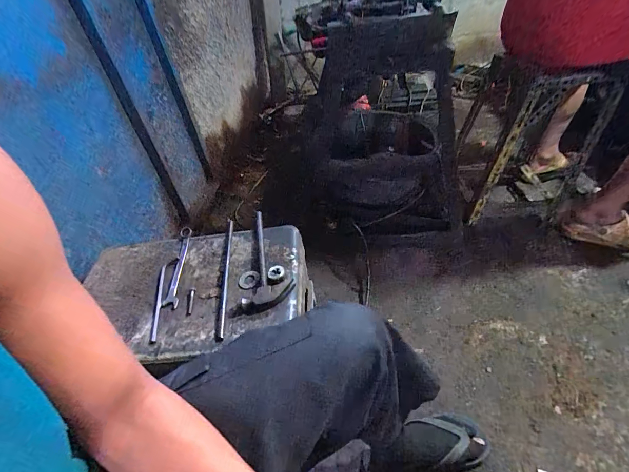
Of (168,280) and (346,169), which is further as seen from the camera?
(346,169)

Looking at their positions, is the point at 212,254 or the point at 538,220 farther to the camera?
the point at 538,220

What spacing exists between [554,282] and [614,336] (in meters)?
0.192

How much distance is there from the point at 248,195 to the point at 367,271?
0.736 m

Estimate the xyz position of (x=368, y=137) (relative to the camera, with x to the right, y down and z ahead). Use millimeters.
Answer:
(288, -523, 1741)

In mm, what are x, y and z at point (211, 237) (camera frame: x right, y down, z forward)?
(-247, 3, 783)

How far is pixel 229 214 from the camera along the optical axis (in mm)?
1547

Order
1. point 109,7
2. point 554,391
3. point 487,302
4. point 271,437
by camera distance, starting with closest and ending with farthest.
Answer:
point 271,437 < point 554,391 < point 487,302 < point 109,7

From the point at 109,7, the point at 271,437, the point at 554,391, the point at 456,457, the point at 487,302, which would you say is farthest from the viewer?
the point at 109,7

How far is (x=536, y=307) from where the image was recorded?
0.958m

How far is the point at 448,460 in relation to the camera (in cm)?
68.9

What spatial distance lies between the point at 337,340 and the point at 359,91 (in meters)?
1.289

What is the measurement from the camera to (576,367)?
0.837 metres

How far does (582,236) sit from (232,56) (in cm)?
197.8

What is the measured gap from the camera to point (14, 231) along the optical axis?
0.210m

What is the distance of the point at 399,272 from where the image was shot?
1.148 metres

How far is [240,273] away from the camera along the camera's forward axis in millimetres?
702

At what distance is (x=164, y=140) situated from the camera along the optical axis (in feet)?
4.033

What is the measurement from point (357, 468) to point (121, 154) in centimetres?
108.0

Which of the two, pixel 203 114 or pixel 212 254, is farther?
pixel 203 114

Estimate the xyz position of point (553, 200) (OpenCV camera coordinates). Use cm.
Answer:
(83.6, -12.5, 114.6)

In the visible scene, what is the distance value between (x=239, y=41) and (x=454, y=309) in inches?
96.08

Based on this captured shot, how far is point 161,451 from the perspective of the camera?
0.307 m
